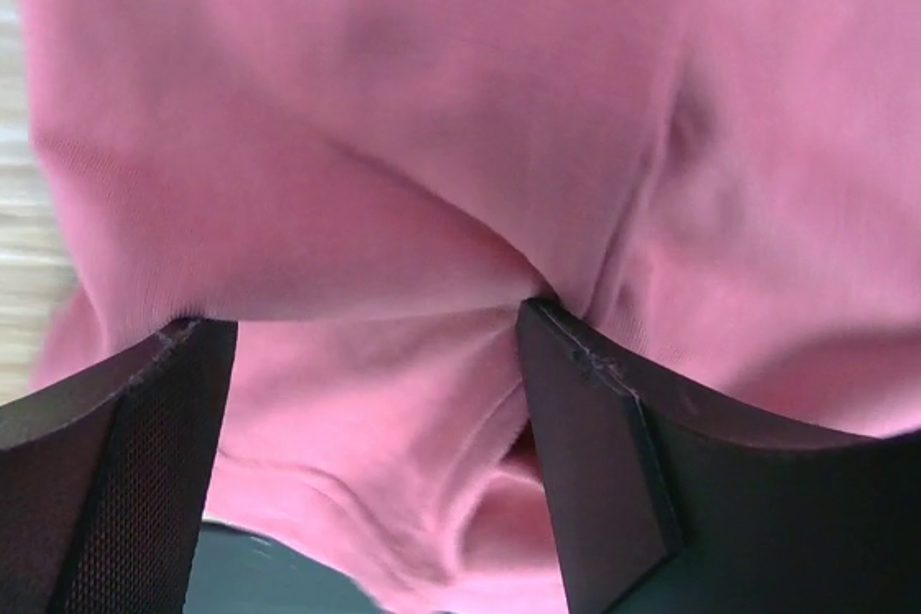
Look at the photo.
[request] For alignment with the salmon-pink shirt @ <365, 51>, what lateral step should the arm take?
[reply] left by 3 millimetres
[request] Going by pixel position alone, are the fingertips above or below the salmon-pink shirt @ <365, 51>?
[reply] below
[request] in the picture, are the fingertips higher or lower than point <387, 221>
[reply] lower
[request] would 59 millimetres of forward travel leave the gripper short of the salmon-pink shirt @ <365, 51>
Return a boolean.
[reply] false
